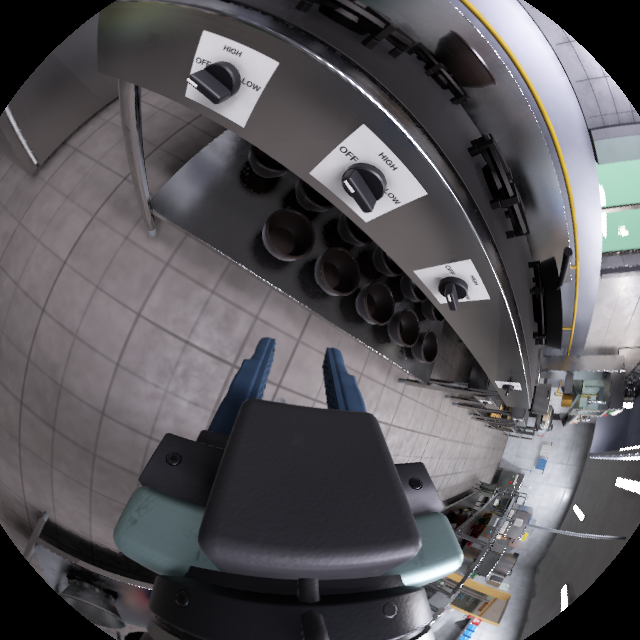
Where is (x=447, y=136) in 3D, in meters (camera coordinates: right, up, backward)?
(0.145, 0.208, -0.171)

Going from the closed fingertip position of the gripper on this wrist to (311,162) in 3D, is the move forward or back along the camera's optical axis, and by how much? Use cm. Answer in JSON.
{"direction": "forward", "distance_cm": 2.1}

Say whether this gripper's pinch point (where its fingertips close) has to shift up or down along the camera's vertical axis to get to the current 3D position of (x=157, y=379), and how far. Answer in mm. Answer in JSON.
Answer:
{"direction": "down", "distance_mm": 182}

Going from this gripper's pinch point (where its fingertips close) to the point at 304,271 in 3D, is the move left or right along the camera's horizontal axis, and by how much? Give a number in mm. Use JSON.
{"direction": "left", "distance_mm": 35}

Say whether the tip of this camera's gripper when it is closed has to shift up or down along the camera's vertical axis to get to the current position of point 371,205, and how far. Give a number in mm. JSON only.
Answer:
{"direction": "up", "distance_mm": 126}

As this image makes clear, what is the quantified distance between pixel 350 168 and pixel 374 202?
0.04 metres

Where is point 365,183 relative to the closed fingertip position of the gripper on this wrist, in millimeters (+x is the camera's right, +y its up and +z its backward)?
(55, 145, -8)

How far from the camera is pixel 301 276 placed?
2.379ft

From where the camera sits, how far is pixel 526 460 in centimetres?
332.0

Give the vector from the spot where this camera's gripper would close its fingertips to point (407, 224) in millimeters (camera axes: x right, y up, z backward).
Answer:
(108, 126, -50)

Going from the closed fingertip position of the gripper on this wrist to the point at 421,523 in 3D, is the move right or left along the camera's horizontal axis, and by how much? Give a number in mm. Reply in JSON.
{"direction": "right", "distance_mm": 40}

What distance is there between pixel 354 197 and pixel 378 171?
33mm

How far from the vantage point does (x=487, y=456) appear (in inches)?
111.13

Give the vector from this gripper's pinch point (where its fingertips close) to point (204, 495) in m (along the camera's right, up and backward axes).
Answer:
(-0.012, -0.016, 0.129)

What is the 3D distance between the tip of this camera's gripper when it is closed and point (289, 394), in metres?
0.81

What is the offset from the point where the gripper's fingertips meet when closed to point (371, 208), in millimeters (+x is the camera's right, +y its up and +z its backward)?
(61, 124, -18)

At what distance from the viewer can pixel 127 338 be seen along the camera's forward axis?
0.58 m

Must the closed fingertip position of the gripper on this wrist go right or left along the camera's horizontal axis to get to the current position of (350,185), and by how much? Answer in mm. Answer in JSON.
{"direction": "right", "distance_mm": 40}

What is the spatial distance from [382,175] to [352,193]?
0.109 ft

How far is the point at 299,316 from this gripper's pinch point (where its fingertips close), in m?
0.79
